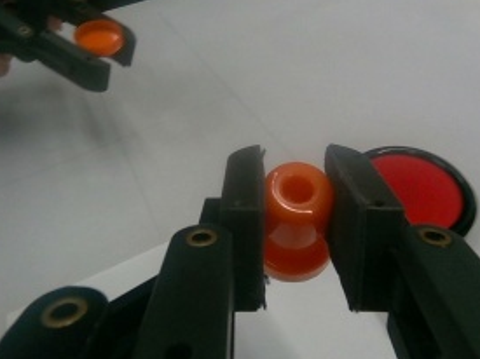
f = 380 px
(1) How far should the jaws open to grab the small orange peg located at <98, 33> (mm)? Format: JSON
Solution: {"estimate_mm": 26}
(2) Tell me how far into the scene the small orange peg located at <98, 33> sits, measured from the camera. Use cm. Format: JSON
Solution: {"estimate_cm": 21.9}
